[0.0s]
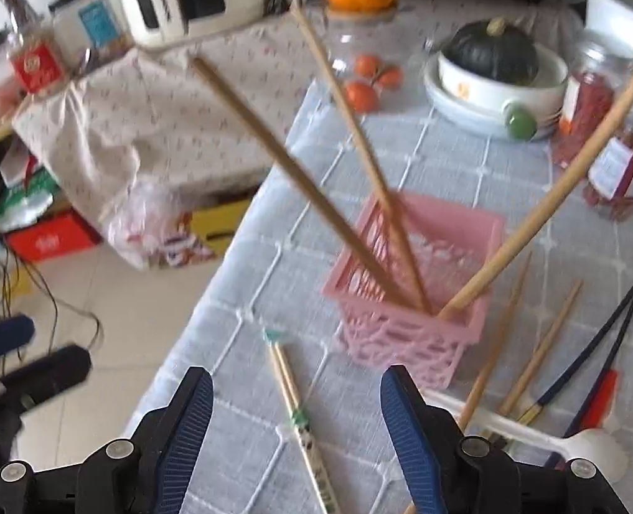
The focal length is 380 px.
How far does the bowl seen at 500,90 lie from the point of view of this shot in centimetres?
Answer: 31.3
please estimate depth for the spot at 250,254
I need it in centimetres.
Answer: 32.6
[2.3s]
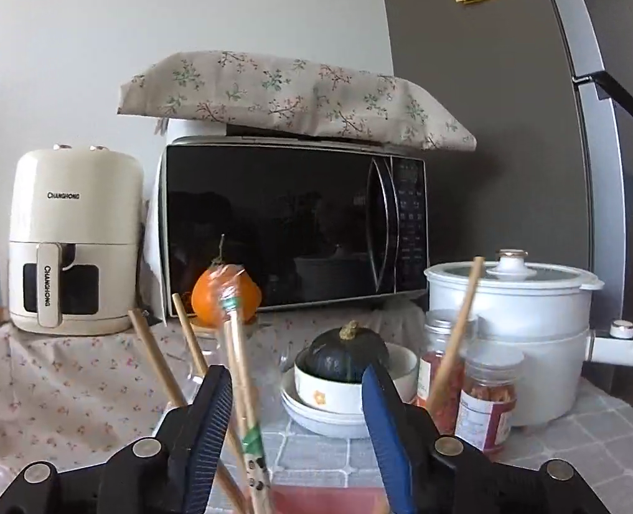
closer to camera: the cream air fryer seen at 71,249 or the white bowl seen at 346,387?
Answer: white bowl
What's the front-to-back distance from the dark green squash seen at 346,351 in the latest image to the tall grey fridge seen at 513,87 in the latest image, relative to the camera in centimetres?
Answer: 22.6
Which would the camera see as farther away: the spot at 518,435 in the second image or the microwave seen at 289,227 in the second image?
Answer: microwave seen at 289,227 in the second image
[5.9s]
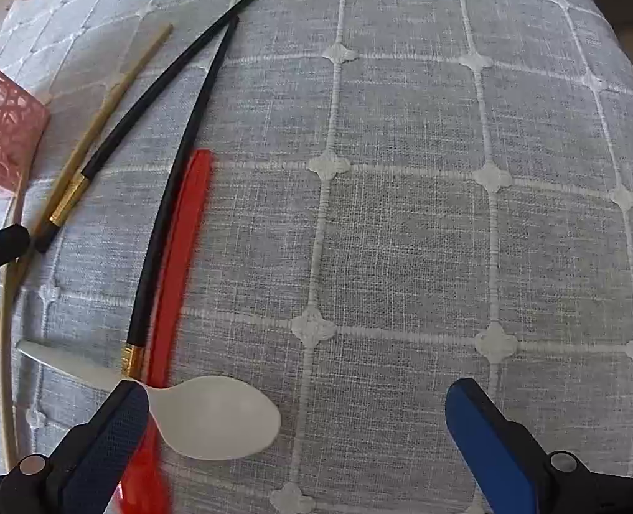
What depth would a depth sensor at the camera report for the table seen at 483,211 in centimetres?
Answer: 14.8
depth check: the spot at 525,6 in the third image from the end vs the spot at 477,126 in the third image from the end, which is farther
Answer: spot at 525,6 in the third image from the end
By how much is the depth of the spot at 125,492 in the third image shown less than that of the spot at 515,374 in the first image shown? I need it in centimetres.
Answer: 9.9
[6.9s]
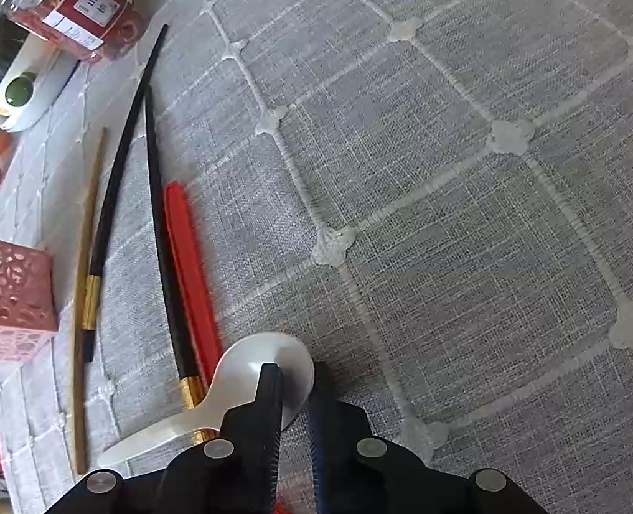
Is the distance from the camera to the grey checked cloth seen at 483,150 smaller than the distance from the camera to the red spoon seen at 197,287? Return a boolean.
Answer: true
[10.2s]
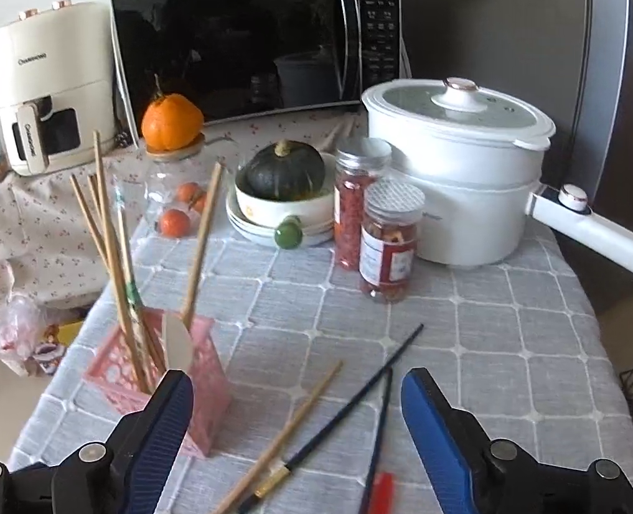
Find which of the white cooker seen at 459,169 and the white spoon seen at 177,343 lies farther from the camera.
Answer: white cooker
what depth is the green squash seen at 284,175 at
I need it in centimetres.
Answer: 45.3
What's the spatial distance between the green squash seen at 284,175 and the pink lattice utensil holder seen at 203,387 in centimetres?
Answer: 27.7
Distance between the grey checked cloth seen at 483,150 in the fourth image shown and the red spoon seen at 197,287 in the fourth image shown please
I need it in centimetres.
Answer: 12.3
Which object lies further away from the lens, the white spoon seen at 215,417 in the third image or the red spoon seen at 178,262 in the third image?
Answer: red spoon
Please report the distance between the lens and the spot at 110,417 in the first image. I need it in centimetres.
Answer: 57.9
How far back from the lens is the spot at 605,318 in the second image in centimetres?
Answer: 50.3
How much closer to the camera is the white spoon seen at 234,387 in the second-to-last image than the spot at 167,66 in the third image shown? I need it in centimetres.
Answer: 7.2
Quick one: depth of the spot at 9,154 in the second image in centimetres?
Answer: 62.0
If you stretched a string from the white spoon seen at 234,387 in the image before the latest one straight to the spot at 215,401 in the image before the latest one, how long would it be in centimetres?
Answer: 1.1
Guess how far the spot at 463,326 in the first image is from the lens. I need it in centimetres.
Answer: 15.9
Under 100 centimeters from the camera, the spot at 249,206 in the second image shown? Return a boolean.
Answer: true
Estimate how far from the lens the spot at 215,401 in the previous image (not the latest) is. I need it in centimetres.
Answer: 13.1
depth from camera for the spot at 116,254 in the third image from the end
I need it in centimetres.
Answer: 17.0
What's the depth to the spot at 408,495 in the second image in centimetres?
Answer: 6.5
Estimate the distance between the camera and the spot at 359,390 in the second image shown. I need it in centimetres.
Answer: 37.3
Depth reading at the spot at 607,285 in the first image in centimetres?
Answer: 24.9
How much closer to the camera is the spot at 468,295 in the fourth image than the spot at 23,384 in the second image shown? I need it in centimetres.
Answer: 31.8
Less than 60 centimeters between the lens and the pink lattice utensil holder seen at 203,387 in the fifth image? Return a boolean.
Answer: true
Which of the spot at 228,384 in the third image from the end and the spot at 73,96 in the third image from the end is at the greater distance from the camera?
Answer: spot at 73,96 in the third image from the end
